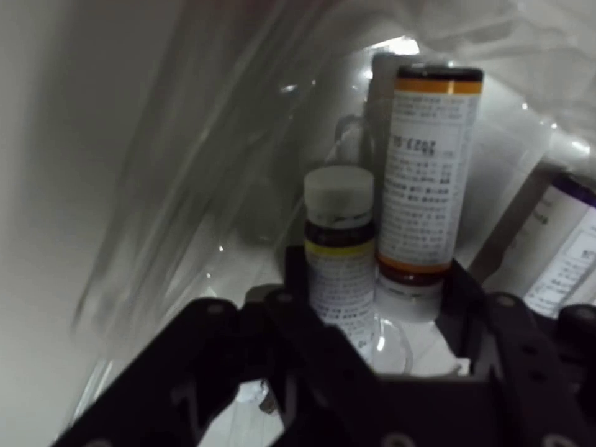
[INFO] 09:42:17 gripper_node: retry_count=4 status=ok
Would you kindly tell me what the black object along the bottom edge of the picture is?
It appears to be the gripper of the robot or hand-held device.
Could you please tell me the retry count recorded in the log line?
The retry count is 4.
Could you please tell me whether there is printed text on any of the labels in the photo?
Yes, there is.
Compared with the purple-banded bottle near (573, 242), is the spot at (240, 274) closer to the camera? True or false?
false
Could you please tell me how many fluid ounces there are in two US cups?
There are 16 US fluid ounces in two US cups.
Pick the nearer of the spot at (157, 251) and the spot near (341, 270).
the spot near (341, 270)
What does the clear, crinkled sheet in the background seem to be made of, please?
It seems to be made of thin, transparent plastic.
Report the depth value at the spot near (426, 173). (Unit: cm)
13.3 centimetres
